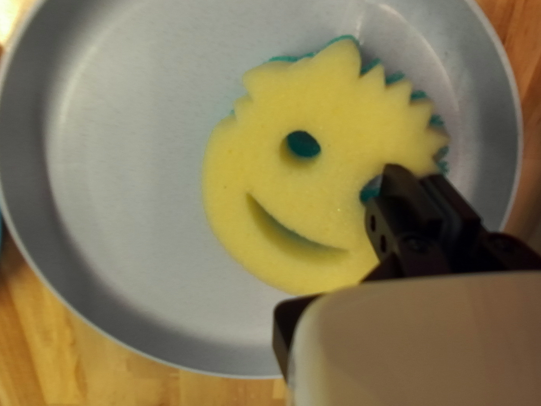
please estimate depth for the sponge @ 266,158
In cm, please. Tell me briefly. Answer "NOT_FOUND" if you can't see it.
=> The scene depth at the sponge @ 266,158 is 15.6 centimetres.
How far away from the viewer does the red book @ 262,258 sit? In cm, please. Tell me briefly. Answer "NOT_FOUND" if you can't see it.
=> NOT_FOUND
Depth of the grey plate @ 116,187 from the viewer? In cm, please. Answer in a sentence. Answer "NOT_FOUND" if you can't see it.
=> Judging by eye, the grey plate @ 116,187 is 21.1 centimetres from the camera.
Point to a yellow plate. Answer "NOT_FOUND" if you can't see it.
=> NOT_FOUND
